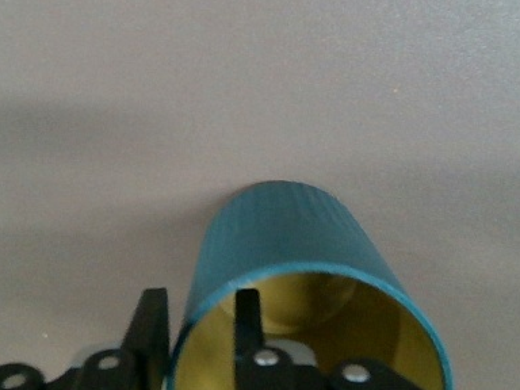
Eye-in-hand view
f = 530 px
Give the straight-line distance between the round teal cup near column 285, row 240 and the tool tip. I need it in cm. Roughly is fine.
I estimate 3 centimeters.

